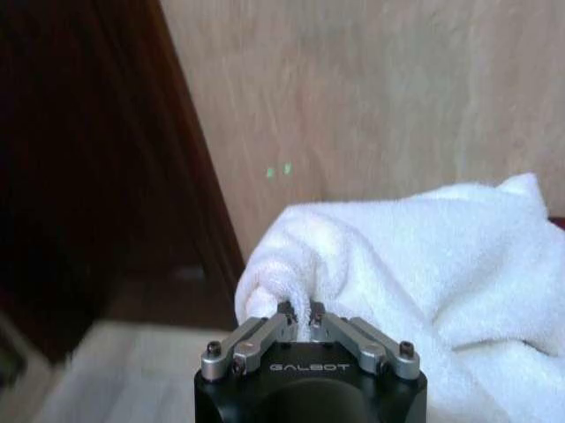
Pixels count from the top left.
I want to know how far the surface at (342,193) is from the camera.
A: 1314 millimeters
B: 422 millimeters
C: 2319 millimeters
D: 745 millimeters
B
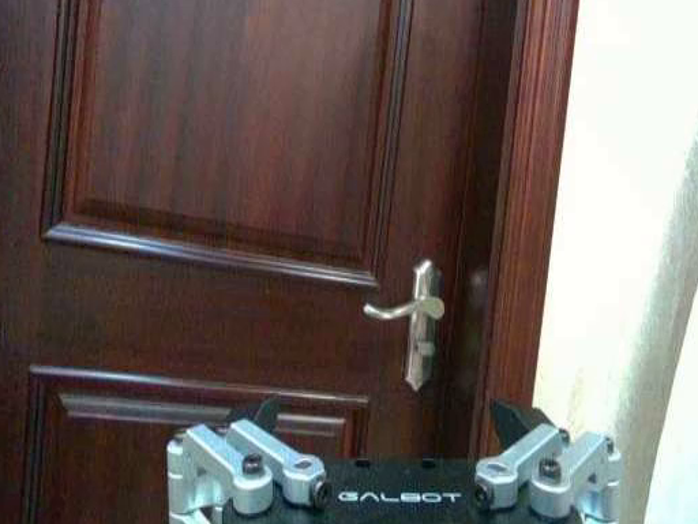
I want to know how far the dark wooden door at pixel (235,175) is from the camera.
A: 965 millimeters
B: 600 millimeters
B
